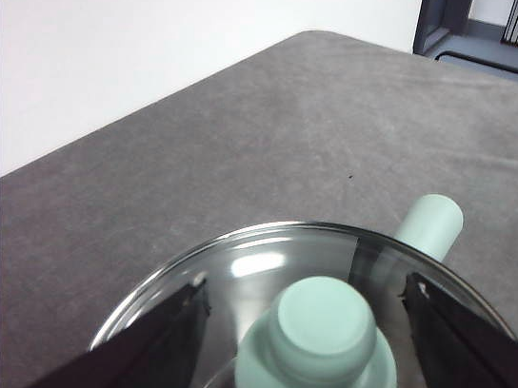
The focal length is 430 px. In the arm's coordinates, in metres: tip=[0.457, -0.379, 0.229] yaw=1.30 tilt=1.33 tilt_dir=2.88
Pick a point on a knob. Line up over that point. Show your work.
Knob: at (319, 321)
Going straight down, the gripper lands at: (311, 298)
Offset right in the image ≈ 0.002 m
Offset up in the image ≈ -0.007 m
Image right, in the arm's axes = (cos(yaw), sin(yaw)) = (cos(1.30), sin(1.30)) = (0.267, 0.964)
Image up, in the arm's axes = (-sin(yaw), cos(yaw)) = (-0.964, 0.267)
Move = offset right · image right + offset up · image up = 0.002 · (0.267, 0.964) + (-0.007) · (-0.964, 0.267) = (0.007, 0.000) m
Target = tip + move = (0.457, -0.379) + (0.007, 0.000) = (0.464, -0.379) m
Distance to move = √(0.007² + 0.000²) = 0.007 m
Already lined up (within 0.02 m)? 0.007 < 0.02, so yes
